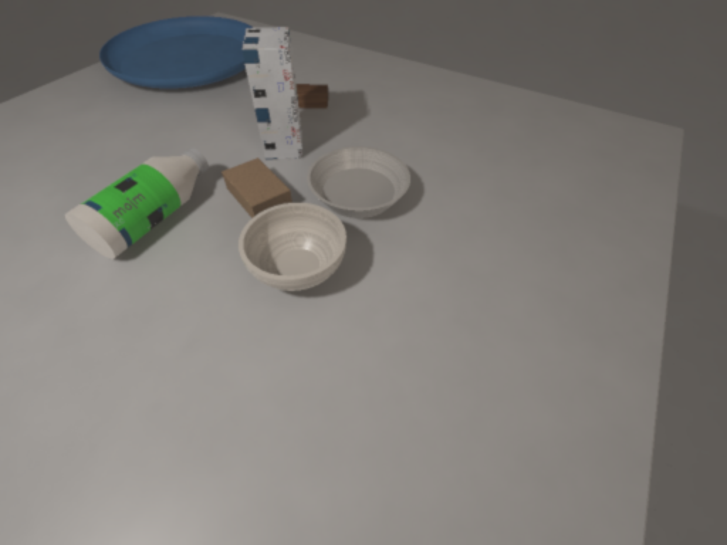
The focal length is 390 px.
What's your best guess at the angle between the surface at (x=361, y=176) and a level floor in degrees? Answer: 0
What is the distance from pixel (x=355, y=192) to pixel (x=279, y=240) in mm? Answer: 117
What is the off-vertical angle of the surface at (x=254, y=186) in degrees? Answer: 90
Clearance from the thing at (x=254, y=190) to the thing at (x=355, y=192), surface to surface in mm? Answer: 21
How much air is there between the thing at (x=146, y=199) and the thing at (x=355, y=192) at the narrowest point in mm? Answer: 121
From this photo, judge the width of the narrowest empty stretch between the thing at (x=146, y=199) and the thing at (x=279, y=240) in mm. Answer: 105
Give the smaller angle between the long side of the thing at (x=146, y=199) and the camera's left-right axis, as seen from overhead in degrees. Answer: 62
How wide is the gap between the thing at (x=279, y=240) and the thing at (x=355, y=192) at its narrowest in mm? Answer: 22
